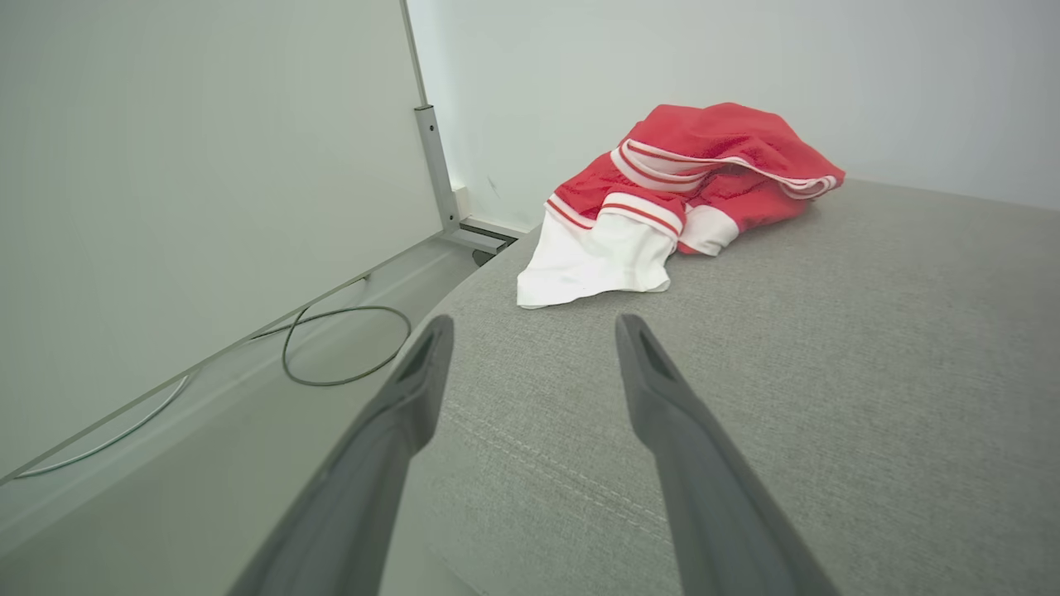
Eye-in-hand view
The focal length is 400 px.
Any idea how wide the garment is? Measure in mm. 109 millimetres
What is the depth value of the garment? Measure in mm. 342 millimetres
